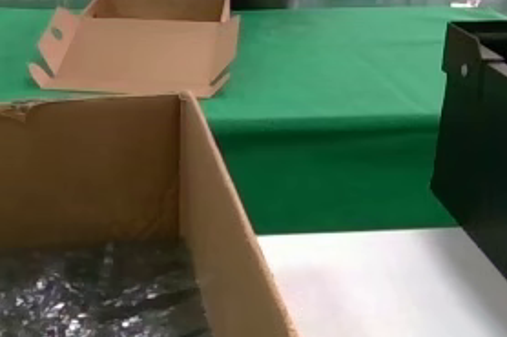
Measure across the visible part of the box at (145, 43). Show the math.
Actual size ≈ 29.5 cm
Edges: (42, 38), (235, 48)
Size in pixels = √((235 − 42)² + (48 − 38)²) = 193 px
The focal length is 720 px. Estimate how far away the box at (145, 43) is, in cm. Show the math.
Distance = focal length × actual size / size in pixels = 720 × 29.5 / 193 = 110.1 cm
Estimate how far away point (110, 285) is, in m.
0.44
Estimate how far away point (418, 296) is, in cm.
53.1
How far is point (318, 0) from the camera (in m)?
4.95
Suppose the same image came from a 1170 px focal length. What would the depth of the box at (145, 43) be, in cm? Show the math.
Distance = focal length × actual size / size in pixels = 1170 × 29.5 / 193 = 178.8 cm
